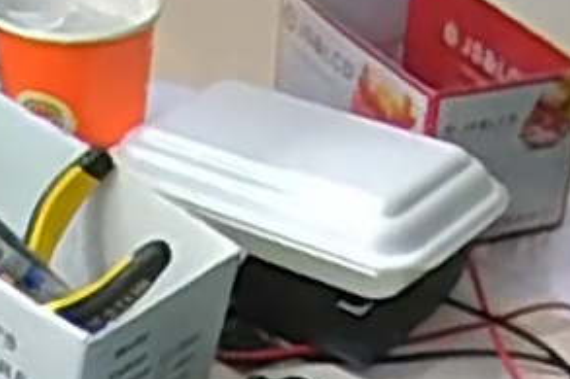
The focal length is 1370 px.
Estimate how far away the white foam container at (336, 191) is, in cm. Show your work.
Edges: (133, 131), (470, 243)
Real span ≈ 16.5 cm
Apparent span = √((470 − 133)² + (243 − 131)²) = 355 px
Depth = focal length × real span / apparent span = 1370 × 16.5 / 355 = 63.7 cm
